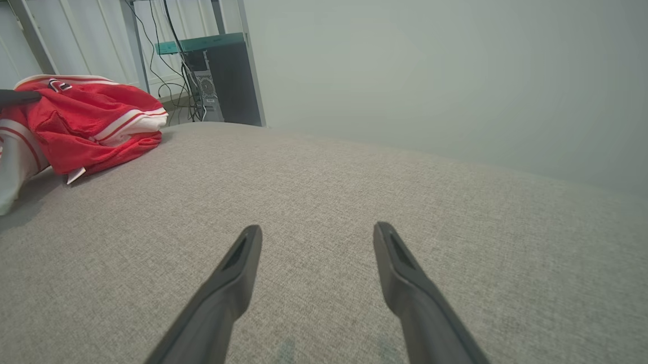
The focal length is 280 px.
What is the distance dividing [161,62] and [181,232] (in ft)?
8.249

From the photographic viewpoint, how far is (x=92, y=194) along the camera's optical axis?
0.287m

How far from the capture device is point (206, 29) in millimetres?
2583

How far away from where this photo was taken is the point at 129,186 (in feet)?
0.954

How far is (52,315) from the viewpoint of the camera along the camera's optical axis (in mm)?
155

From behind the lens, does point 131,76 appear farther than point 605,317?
Yes

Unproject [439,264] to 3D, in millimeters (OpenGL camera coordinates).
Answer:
(68, -49, -162)

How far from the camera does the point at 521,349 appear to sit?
11.5 cm

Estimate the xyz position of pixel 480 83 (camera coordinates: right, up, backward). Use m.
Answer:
(0.277, 0.175, -0.517)

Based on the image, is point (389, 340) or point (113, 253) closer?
point (389, 340)

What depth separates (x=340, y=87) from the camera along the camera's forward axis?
0.692m

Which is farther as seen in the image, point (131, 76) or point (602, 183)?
point (131, 76)

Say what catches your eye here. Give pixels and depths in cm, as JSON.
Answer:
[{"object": "garment", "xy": [77, 125], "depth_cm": 32.8}]

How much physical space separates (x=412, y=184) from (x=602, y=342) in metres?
0.161

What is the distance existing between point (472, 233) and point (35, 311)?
288 millimetres

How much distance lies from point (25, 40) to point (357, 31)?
2242 millimetres

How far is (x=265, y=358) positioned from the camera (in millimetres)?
121

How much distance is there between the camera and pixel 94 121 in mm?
346
